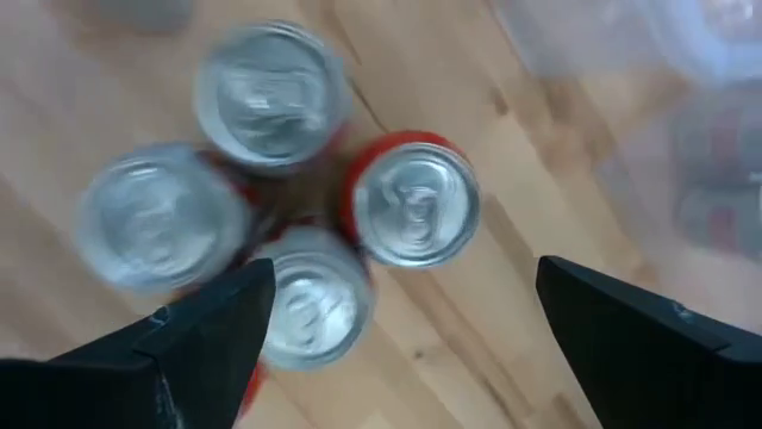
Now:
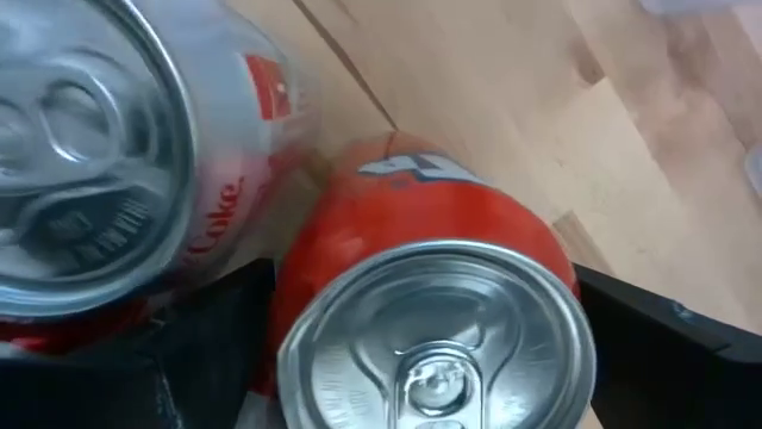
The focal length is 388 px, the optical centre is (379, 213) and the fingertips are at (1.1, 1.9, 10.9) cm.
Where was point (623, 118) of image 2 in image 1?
[522, 136]
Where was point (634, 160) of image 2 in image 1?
[529, 164]
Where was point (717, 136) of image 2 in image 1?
[578, 152]
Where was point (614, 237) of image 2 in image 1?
[520, 212]
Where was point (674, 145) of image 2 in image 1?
[553, 157]
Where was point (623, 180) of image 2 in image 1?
[524, 176]
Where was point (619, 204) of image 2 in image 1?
[523, 192]
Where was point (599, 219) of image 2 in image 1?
[509, 199]
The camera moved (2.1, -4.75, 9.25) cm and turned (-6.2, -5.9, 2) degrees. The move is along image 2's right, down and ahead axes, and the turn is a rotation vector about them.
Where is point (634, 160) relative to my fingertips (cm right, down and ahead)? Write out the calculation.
Match in image 1: (529, 164)
Lens distortion: small
Corrected for the turn = (529, 164) rotated by (6.2, 5.9, -2) degrees = (578, 111)
Disparity in x = 578 − 634 = -56 px
Pixels from centre = 578 − 379 = 199 px
Depth = (focal length × move right − pixels from centre × move ahead) / disparity = (388 × 2.1 − 199 × 9.25) / (-56) = (814.8 − 1840.75) / (-56) = -1025.95 / (-56) = 18.3 cm
Right of the camera = (x − centre x) × depth / focal length = (634 − 379) × 18.3 / 388 = 12.0 cm
Down from the camera = (y − centre y) × depth / focal length = (160 − 213) × 18.3 / 388 = -2.5 cm
From the fingertips = (right, down, depth) − fingertips = (12.0, -2.5, 18.3) − (1.1, 1.9, 10.9) = (10.9, -4.4, 7.4) cm
Would closing now pinch that exact spot? no
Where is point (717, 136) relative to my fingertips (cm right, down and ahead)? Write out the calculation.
Match in image 1: (578, 152)
Lens distortion: small
Corrected for the turn = (578, 152) rotated by (6.2, 5.9, -2) degrees = (634, 94)
Disparity in x = 634 − 717 = -83 px
Pixels from centre = 634 − 379 = 255 px
Depth = (focal length × move right − pixels from centre × move ahead) / disparity = (388 × 2.1 − 255 × 9.25) / (-83) = (814.8 − 2358.75) / (-83) = -1543.95 / (-83) = 18.6 cm
Right of the camera ≈ 16.4 cm
Down from the camera ≈ -3.7 cm
From the fingertips = (right, down, depth) − fingertips = (16.4, -3.7, 18.6) − (1.1, 1.9, 10.9) = (15.3, -5.6, 7.7) cm
Would closing now pinch that exact spot? no
